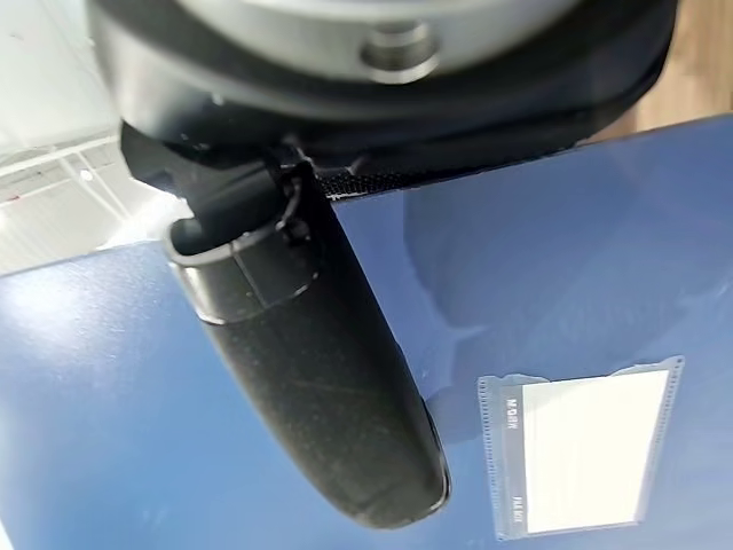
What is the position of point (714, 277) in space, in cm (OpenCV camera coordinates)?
(10.5, -0.3, 10.4)

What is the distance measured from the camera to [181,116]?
0.171 ft

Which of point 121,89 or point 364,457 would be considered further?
point 364,457

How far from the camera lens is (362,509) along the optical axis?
0.08 meters

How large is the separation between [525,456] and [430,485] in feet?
0.24

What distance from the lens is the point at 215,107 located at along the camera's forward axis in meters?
0.05

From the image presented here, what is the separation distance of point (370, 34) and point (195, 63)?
23 millimetres

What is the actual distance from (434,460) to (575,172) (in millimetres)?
81

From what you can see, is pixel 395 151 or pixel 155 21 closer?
pixel 155 21

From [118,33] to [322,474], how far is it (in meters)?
0.08

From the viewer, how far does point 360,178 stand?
0.08 m

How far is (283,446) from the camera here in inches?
2.94

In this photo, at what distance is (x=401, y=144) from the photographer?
0.06 m

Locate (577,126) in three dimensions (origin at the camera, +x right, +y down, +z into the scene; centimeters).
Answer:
(3.9, -2.9, 6.4)

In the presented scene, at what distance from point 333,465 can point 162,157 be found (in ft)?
0.22

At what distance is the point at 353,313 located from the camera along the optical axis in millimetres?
66

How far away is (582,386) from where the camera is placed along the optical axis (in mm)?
125

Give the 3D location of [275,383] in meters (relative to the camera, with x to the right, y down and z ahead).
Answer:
(-0.017, 0.018, 0.065)

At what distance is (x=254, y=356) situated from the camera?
0.205 feet

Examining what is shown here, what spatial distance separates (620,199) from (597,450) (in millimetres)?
95
